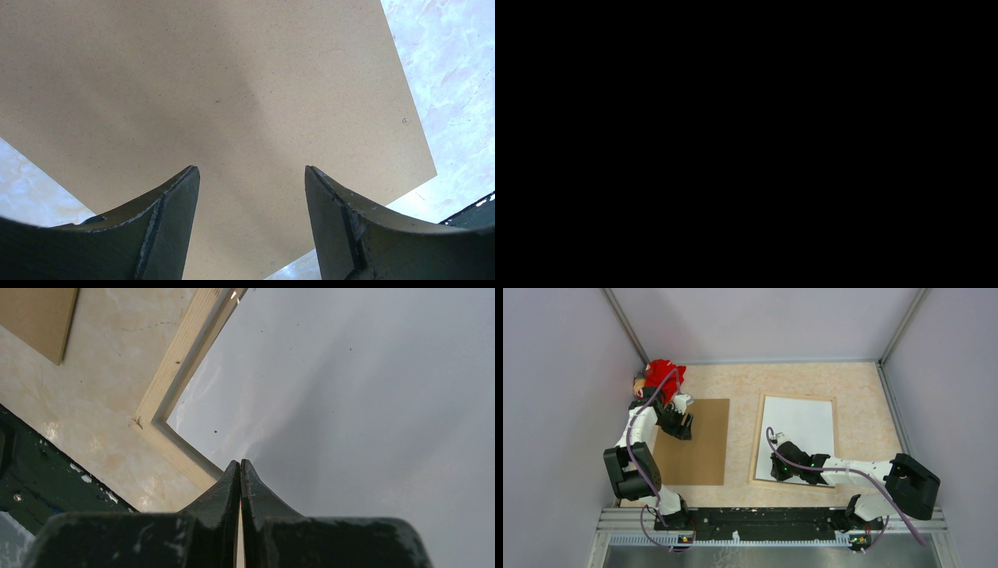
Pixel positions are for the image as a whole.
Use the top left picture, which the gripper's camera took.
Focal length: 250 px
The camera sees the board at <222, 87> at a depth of 0.207 m.
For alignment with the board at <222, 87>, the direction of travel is left.
